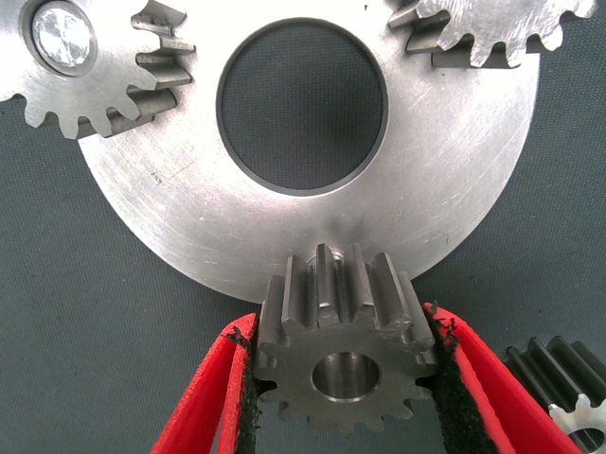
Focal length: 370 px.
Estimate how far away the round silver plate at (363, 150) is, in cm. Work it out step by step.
Actual size ≈ 13.4 cm
Opposite edges: (82, 150), (520, 150)
Size in pixels = 520 - 82 = 438 px
Depth = focal length × actual size / size in pixels = 370 × 13.4 / 438 = 11.3 cm
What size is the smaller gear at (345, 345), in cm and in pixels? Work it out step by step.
Actual size ≈ 4.3 cm
Opposite edges: (345, 254), (345, 433)
Size in pixels = 433 - 254 = 179 px
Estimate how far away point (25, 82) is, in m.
0.078
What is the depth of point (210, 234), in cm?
12.1
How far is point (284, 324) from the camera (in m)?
0.073
